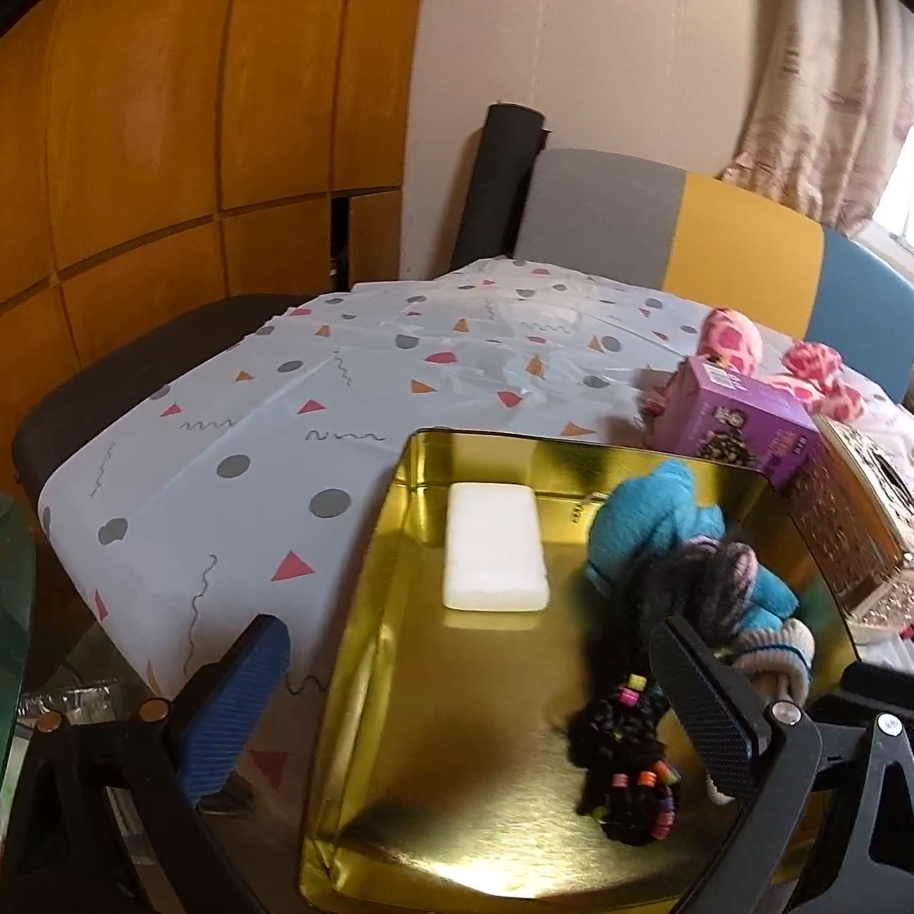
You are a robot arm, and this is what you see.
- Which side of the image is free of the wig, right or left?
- Left.
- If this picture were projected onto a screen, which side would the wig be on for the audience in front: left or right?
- Right.
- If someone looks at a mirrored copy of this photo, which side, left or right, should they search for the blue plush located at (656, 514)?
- Left.
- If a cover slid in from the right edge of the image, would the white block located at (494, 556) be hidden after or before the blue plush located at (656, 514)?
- After.
